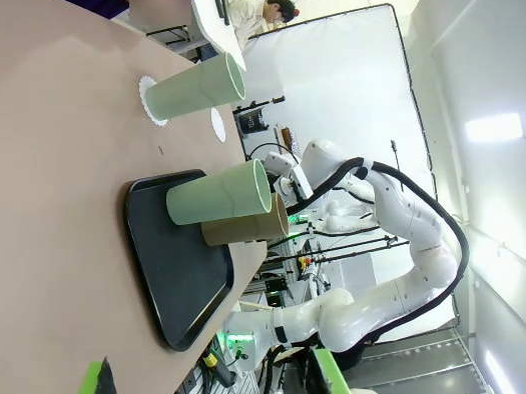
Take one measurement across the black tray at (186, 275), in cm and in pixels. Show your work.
True size ~ 26.3 cm
Edge pixels: (157, 177), (205, 325)
Apparent size = sqrt((205 - 157)**2 + (325 - 177)**2) = 156 px
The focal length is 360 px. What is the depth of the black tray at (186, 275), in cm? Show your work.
Distance = focal length * true size / apparent size = 360 * 26.3 / 156 = 60.7 cm
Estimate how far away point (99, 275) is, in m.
0.409
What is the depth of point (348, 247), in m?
2.545
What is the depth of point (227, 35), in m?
1.418
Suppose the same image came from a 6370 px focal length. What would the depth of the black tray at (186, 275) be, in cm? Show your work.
Distance = focal length * true size / apparent size = 6370 * 26.3 / 156 = 1073.9 cm
